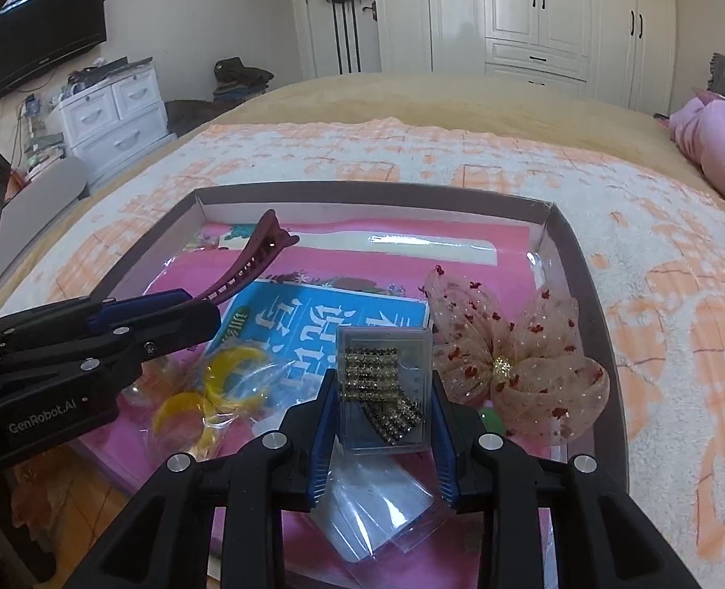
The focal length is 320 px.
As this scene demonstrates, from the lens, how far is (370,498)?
9.7 centimetres

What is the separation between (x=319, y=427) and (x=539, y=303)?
4.41 inches

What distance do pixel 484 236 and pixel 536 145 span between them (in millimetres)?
277

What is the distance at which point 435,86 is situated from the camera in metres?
0.813

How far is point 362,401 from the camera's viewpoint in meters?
0.099

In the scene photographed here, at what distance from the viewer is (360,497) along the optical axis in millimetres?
97

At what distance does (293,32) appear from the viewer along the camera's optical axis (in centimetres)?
232.3

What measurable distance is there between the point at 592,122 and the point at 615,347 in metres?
0.759

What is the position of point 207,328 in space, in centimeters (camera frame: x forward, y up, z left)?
(13.3, -1.5, 7.0)

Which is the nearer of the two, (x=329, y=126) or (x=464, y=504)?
(x=464, y=504)

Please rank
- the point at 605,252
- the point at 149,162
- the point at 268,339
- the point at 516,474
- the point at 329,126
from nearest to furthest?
1. the point at 516,474
2. the point at 268,339
3. the point at 605,252
4. the point at 329,126
5. the point at 149,162

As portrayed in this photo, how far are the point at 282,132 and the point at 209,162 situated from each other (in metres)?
0.135

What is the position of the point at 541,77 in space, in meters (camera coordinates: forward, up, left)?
(1.677, 1.601, -1.270)

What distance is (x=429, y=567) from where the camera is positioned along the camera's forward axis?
0.086 metres

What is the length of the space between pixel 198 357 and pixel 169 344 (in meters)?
0.056

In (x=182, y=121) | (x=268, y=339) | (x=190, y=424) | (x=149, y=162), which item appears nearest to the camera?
(x=190, y=424)

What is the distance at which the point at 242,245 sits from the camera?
24.4 cm

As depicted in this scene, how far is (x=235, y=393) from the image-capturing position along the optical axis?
0.136 metres

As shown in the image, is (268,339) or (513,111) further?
(513,111)

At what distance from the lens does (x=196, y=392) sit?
13.7 cm

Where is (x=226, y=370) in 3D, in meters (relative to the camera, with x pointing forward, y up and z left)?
(0.146, -0.037, 0.068)

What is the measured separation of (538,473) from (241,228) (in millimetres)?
270

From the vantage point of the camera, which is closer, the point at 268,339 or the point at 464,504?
the point at 464,504
